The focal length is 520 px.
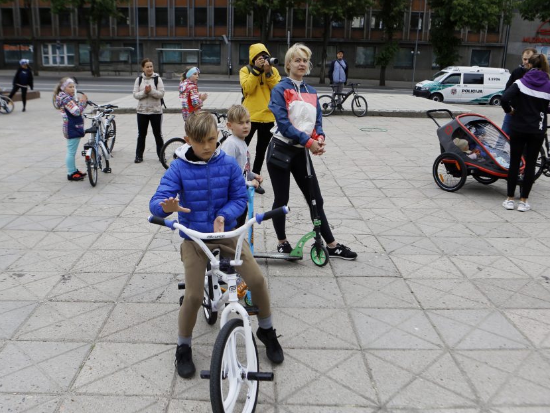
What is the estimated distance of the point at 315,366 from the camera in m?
3.37

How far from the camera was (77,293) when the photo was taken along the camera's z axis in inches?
171

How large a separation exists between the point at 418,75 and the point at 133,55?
2804cm

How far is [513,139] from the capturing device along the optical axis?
6.71 metres

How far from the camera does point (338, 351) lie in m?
3.54

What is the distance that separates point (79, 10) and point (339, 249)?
45298 mm

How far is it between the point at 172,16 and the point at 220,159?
5162 cm

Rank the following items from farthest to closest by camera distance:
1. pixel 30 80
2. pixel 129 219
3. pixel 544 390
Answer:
pixel 30 80 > pixel 129 219 > pixel 544 390

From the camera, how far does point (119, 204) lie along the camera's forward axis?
6939mm

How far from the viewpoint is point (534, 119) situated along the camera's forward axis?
6.45m

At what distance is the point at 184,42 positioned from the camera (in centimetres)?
5136

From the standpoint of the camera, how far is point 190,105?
355 inches

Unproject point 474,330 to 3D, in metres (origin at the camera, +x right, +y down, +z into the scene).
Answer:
(1.48, 0.92, 3.84)

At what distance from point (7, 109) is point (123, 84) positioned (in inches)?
714

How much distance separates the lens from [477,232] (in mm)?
6025

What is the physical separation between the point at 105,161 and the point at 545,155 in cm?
690

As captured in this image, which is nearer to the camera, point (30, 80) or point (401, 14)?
point (30, 80)

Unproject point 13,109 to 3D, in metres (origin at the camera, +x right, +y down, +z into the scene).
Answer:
(-8.77, -3.24, 17.49)

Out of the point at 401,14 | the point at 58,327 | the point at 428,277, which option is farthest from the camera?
the point at 401,14

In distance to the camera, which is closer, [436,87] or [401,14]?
[436,87]

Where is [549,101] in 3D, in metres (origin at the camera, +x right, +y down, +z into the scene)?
(3.50, -1.34, 6.61)

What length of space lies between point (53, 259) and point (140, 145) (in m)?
4.69

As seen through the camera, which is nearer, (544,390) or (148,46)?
(544,390)
